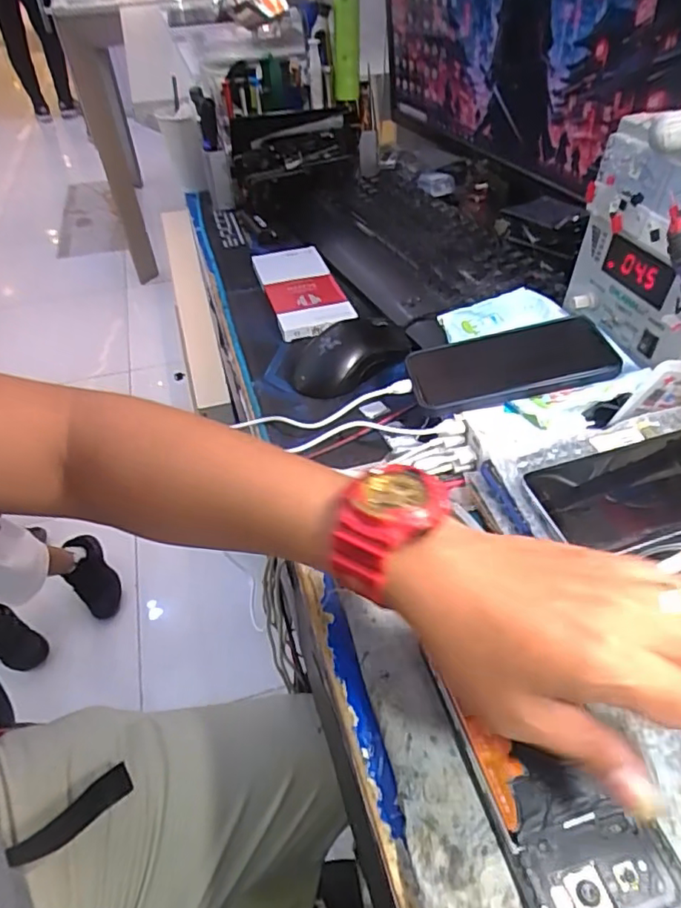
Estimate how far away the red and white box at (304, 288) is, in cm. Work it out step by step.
Edge pixels: (280, 251), (316, 336)
Actual size ≈ 10.7 cm
Apparent size = √((316 − 280)² + (336 − 251)²) = 92 px
Focal length ≈ 570 px
Depth = focal length × actual size / apparent size = 570 × 10.7 / 92 = 66.3 cm
